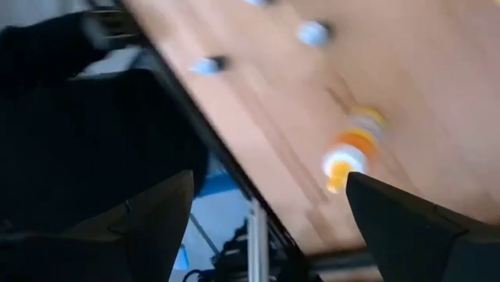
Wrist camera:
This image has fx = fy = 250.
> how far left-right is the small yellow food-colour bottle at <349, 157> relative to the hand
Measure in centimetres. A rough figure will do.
right: 6 cm
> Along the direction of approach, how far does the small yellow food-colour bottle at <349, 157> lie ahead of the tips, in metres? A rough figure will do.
0.07 m
